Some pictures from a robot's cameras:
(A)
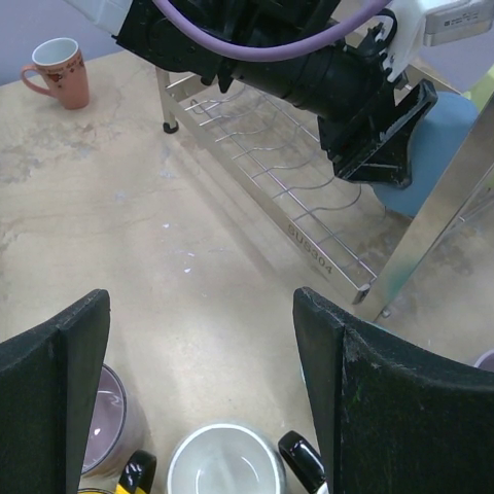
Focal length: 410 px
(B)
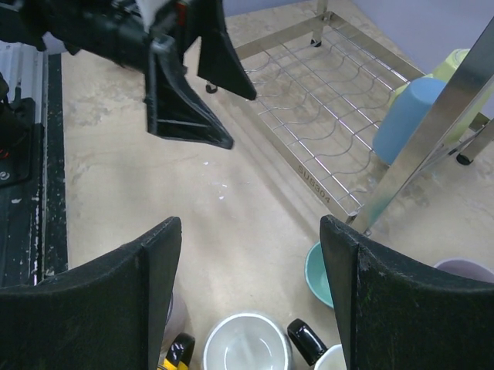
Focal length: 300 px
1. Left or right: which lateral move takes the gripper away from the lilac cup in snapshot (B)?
Left
